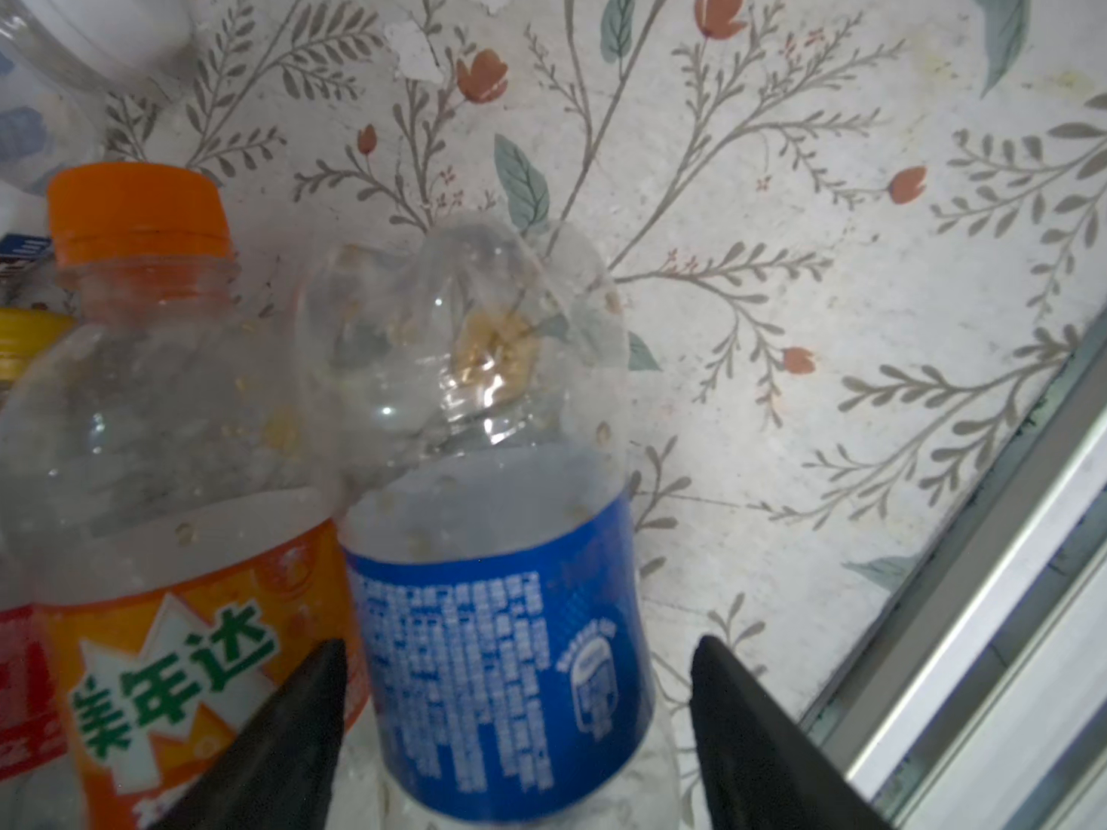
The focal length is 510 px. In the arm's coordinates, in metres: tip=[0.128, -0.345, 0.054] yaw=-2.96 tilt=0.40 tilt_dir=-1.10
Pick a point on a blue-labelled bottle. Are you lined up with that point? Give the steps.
Blue-labelled bottle: pixel (527, 652)
Going straight down, the gripper lands at: (511, 672)
Gap right in the picture ≈ 0.004 m
Gap up in the picture ≈ 0.015 m
Picture right, in the arm's axes = (cos(yaw), sin(yaw)) = (cos(-2.96), sin(-2.96)) = (-0.984, -0.181)
Picture up, in the arm's axes = (-sin(yaw), cos(yaw)) = (0.181, -0.984)
Move = gap right × picture right + gap up × picture up = 0.004 × (-0.984, -0.181) + 0.015 × (0.181, -0.984) = (-0.001, -0.015) m
New position = tip + move = (0.128, -0.345) + (-0.001, -0.015) = (0.127, -0.360) m
Distance to move = √((-0.001)² + (-0.015)²) = 0.015 m
Lined up (within 0.02 m)? 0.015 < 0.02, so yes
